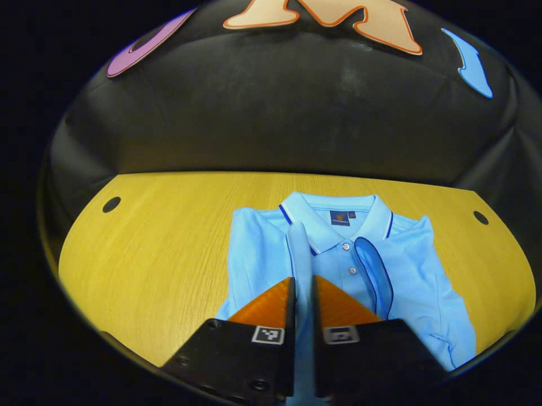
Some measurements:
<question>Compute the depth of the surface at (x=367, y=92) in camera coordinates.
a. 2.7 inches b. 4.6 inches c. 7.7 inches d. 12.9 inches</question>
<answer>c</answer>
<question>The surface at (x=388, y=249) and the surface at (x=300, y=177): which of them is farther from the lens?
a. the surface at (x=300, y=177) b. the surface at (x=388, y=249)</question>
<answer>a</answer>
<question>How far off is the surface at (x=454, y=175) from whoever took this picture?
a. 3.0 inches b. 10.5 inches c. 19.9 inches d. 5.6 inches</question>
<answer>b</answer>
<question>Tell me the distance between the camera and the surface at (x=398, y=181).
a. 7.7 inches b. 28.2 inches c. 18.3 inches d. 11.8 inches</question>
<answer>d</answer>
<question>depth of the surface at (x=204, y=261)
a. 0.7 inches b. 3.3 inches c. 1.6 inches d. 7.0 inches</question>
<answer>d</answer>
